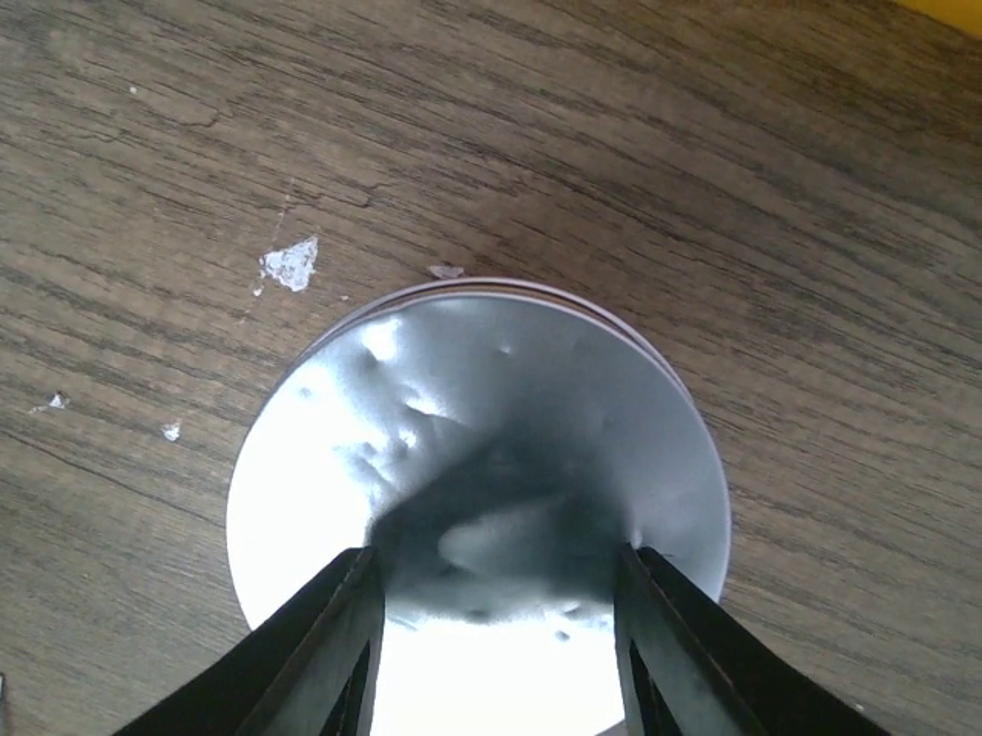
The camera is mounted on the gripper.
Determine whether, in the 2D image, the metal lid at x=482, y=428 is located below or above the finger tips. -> In the 2D image, the metal lid at x=482, y=428 is above the finger tips.
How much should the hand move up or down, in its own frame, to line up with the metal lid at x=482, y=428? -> Go 23 mm up.
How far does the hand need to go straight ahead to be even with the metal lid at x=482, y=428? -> Something like 9 mm.
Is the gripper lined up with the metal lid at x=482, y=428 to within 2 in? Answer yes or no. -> Yes
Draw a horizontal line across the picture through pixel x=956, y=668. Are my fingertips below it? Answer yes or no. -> No.
